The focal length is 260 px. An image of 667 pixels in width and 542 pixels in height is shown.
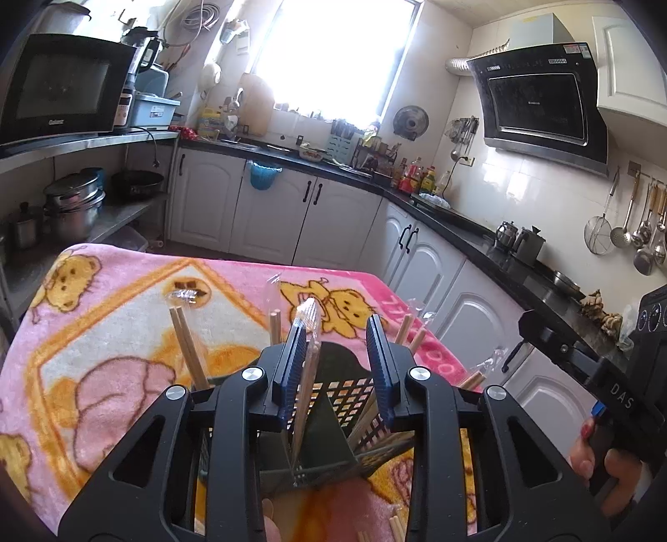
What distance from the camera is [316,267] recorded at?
5.494ft

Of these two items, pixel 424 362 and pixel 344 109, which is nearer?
pixel 424 362

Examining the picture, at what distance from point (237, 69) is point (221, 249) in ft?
4.52

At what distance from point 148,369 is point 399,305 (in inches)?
21.42

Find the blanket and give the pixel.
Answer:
(104,316)

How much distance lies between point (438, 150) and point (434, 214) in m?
1.17

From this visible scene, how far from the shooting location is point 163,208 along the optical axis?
4.135 feet

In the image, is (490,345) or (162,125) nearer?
(490,345)

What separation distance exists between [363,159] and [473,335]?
1.54 m

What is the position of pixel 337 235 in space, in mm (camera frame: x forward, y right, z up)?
(1587, 25, 187)

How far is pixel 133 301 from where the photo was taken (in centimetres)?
33.0

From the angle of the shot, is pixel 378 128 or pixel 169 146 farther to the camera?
pixel 378 128

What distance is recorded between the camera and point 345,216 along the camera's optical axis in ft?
5.03

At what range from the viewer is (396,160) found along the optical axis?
6.166 feet

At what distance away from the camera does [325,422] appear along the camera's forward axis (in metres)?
0.19

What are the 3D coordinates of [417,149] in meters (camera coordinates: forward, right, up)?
(1.902, 0.698, 0.967)

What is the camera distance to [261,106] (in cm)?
159.5

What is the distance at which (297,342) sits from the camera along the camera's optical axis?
0.10m
